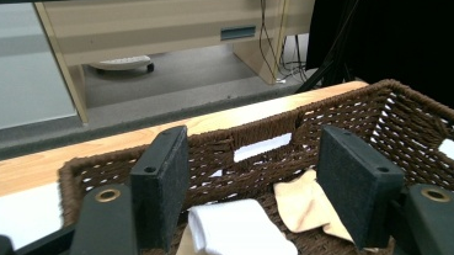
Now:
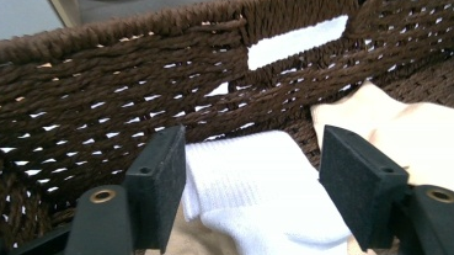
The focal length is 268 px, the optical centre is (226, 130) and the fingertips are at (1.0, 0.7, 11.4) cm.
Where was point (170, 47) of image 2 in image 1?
[193, 152]
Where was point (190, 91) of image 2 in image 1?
[200, 174]
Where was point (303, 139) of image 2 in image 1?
[268, 205]
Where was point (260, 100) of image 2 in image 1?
[240, 180]
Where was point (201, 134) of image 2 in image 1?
[203, 200]
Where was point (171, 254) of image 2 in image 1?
out of view
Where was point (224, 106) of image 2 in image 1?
[219, 183]
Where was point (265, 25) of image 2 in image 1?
[243, 140]
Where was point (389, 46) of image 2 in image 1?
[319, 148]
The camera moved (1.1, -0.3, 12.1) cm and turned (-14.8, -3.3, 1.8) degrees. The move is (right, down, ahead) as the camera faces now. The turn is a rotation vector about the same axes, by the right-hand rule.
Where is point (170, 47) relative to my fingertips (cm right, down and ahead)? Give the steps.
In image 1: (193, 152)
Lens distortion: small
With the camera's turn undone = (193, 152) rotated by (14.8, 3.3, -1.8) degrees = (208, 83)
Shift in x = 208 - 170 = 38 px
Pixels from centre = 208 - 226 = -18 px
Depth = (focal length * move right - pixels from centre * move ahead) / shift = (268 * 1.1 - (-18) * 12.1) / 38 = (294.8 - (-217.8)) / 38 = 512.6 / 38 = 13.5 cm
Right of the camera = (x - centre x) * depth / focal length = (170 - 226) * 13.5 / 268 = -2.8 cm
Down from the camera = (y - centre y) * depth / focal length = (47 - 130) * 13.5 / 268 = -4.2 cm
From the fingertips = (right, down, depth) - fingertips = (-2.8, -4.2, 13.5) - (1.0, 0.7, 11.4) = (-3.8, -4.9, 2.1) cm
If I closed now, would that point be between the fingertips? no
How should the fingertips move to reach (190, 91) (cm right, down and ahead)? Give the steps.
In image 1: (200, 174)
Lens distortion: small
With the camera's turn undone = (200, 174) rotated by (14.8, 3.3, -1.8) degrees = (216, 105)
Shift in x = 216 - 190 = 26 px
Pixels from centre = 216 - 226 = -10 px
Depth = (focal length * move right - pixels from centre * move ahead) / shift = (268 * 1.1 - (-10) * 12.1) / 26 = (294.8 - (-121)) / 26 = 415.8 / 26 = 16.0 cm
Right of the camera = (x - centre x) * depth / focal length = (190 - 226) * 16.0 / 268 = -2.1 cm
Down from the camera = (y - centre y) * depth / focal length = (91 - 130) * 16.0 / 268 = -2.3 cm
From the fingertips = (right, down, depth) - fingertips = (-2.1, -2.3, 16.0) - (1.0, 0.7, 11.4) = (-3.1, -3.0, 4.6) cm
If I closed now, would that point be between the fingertips? no
